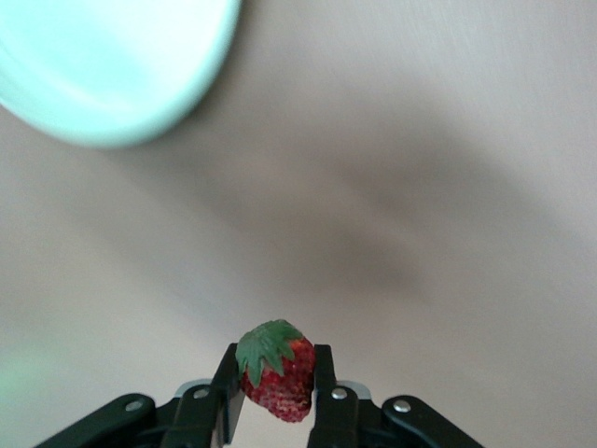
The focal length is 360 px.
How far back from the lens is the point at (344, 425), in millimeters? It's about 96 millimeters away.
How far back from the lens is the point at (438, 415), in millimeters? It's about 105 millimeters away.
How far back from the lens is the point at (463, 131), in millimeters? It's about 179 millimeters away.
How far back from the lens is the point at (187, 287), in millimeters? It's about 263 millimeters away.
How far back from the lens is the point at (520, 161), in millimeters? It's about 178 millimeters away.
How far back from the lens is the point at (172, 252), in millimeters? It's about 254 millimeters away.
